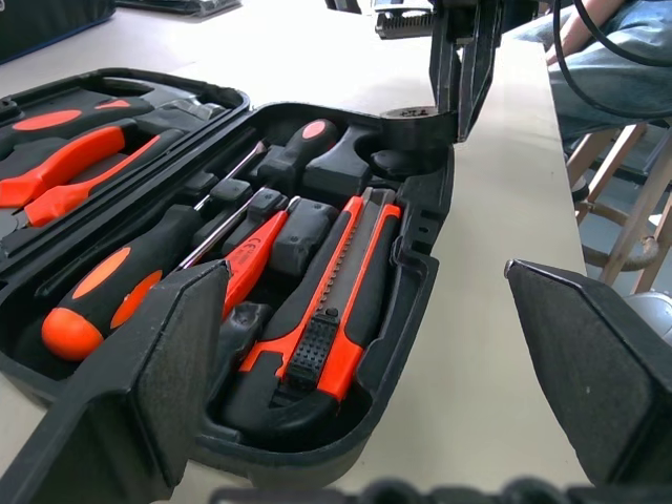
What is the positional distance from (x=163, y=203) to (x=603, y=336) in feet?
0.628

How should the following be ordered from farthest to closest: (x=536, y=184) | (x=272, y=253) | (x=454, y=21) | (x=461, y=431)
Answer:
(x=536, y=184) → (x=454, y=21) → (x=272, y=253) → (x=461, y=431)

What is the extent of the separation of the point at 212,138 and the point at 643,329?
0.763ft

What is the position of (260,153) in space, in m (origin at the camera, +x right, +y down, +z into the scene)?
(-0.047, -0.062, 0.259)

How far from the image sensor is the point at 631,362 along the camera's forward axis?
6.1 cm

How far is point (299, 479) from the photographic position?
0.375ft

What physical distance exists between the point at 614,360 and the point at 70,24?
1.844 feet

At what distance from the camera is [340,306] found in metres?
0.161

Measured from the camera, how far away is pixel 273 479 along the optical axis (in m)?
0.114

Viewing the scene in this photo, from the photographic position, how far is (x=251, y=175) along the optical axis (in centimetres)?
23.9

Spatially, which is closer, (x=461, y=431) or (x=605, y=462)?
(x=605, y=462)

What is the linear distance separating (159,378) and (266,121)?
24.6 centimetres

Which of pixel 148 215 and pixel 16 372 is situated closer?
pixel 16 372

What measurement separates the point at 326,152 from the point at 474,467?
191 millimetres

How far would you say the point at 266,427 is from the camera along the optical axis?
0.121m

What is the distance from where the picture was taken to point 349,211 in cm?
20.9

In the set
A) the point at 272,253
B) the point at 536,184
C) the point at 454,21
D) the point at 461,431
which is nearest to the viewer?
the point at 461,431

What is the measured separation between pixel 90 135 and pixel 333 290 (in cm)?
17.5

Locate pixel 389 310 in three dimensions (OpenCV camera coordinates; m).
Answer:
(0.020, 0.022, 0.158)

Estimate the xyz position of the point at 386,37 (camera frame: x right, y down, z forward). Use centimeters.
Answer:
(3.2, -13.3, 25.4)

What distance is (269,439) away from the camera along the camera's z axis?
120 mm

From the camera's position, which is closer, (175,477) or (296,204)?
(175,477)

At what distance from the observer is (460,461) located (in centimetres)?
12.7
